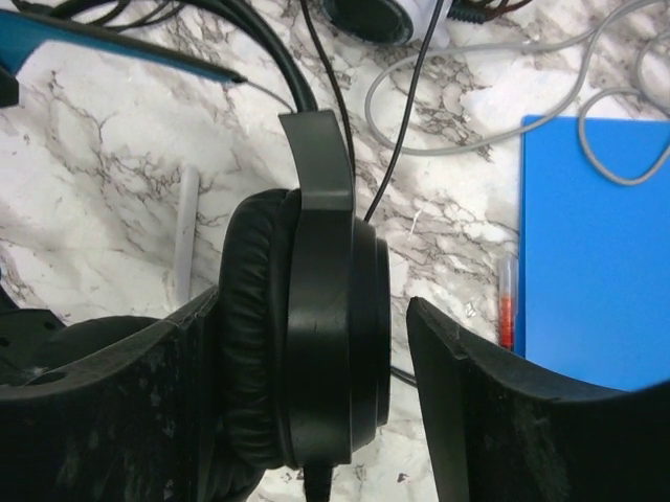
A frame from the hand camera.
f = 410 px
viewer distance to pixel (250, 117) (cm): 31.2
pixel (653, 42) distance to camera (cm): 31.6
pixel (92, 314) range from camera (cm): 31.2
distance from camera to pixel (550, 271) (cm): 30.8
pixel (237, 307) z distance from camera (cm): 12.2
